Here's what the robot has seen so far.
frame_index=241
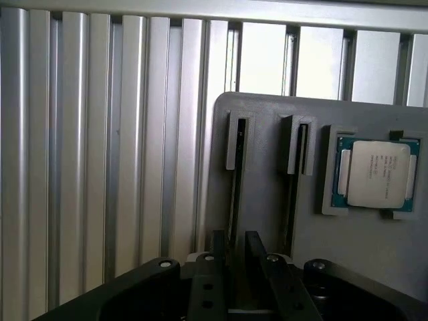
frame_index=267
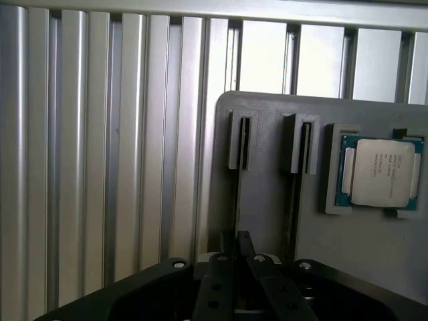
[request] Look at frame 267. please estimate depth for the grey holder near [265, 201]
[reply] The camera is 17.5 cm from the grey holder near [265, 201].
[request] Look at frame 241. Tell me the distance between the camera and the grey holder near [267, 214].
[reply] Looks like 17.8 cm.
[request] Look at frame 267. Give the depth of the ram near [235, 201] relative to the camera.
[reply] Its depth is about 17.3 cm.
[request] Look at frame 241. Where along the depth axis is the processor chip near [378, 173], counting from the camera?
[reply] 16.4 cm.
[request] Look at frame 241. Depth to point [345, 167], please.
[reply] Roughly 16.4 cm from the viewpoint.
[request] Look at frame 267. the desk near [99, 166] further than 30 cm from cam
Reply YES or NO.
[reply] NO
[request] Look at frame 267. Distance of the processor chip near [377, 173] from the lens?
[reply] 16.2 cm from the camera.
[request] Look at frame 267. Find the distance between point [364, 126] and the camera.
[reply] Roughly 17.3 cm.
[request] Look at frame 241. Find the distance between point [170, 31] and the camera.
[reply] Close to 18.1 cm.
